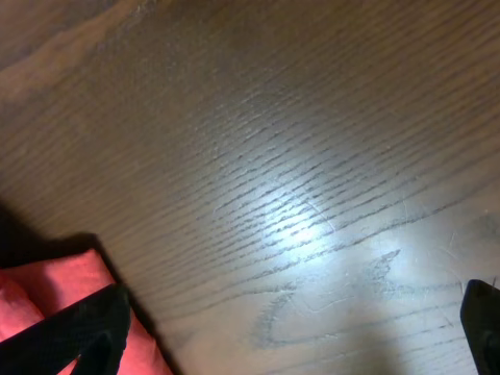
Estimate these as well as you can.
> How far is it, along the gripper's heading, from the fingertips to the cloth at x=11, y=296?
About 7.9 centimeters, forward only.
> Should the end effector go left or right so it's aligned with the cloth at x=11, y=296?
Looks like left.
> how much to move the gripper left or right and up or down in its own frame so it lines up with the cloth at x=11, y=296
Shift 16.6 centimeters left and 7.0 centimeters down.
